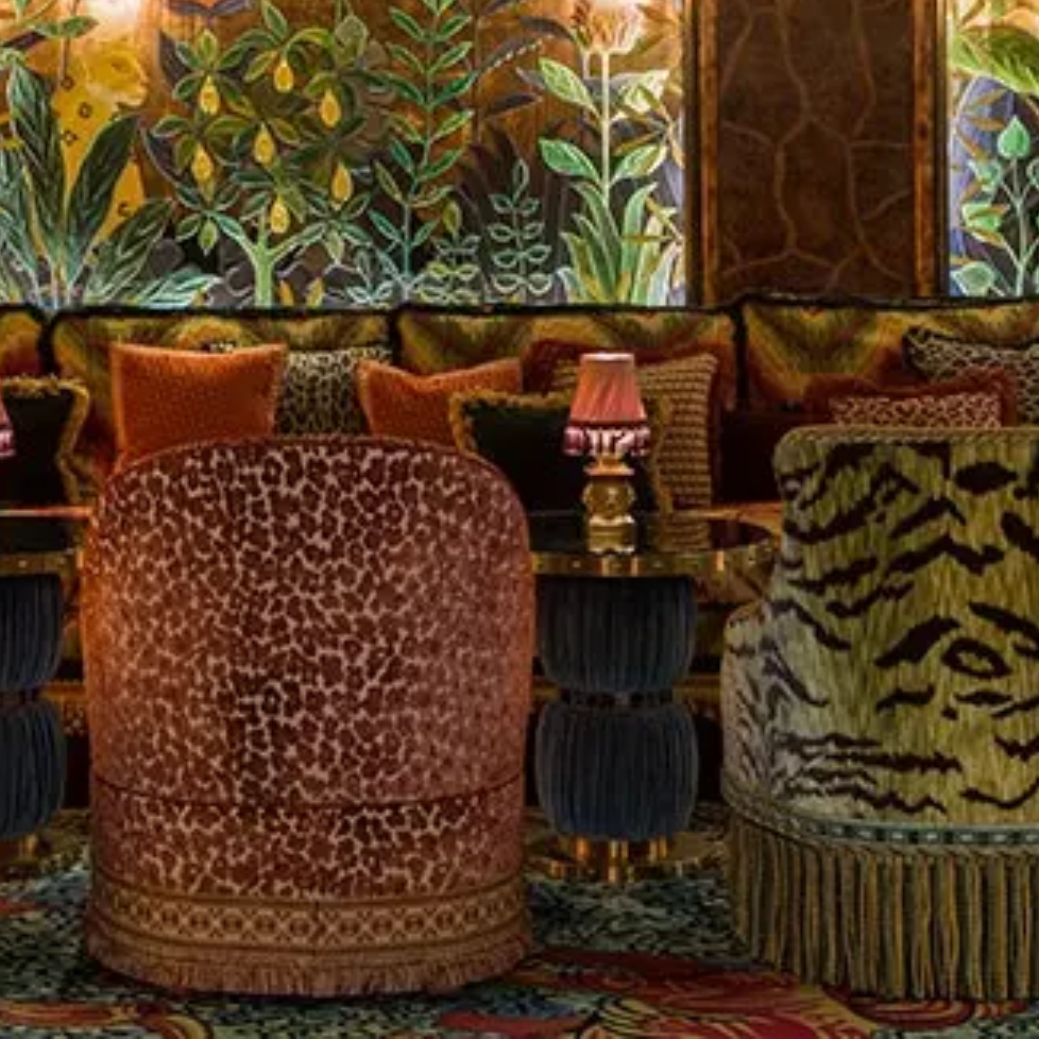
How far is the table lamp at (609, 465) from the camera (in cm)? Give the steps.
Opposite edges: (613, 351), (592, 554)
True size ~ 37.5 cm
Size in pixels = sqrt((613 - 592)**2 + (554 - 351)**2) = 204 px
Focal length ~ 2470 px
Depth = focal length * true size / size in pixels = 2470 * 37.5 / 204 = 454.0 cm
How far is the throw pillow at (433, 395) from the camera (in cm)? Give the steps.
Opposite edges: (357, 391), (520, 390)
True size ~ 38.3 cm
Size in pixels = sqrt((520 - 357)**2 + (391 - 390)**2) = 163 px
Depth = focal length * true size / size in pixels = 2470 * 38.3 / 163 = 580.4 cm
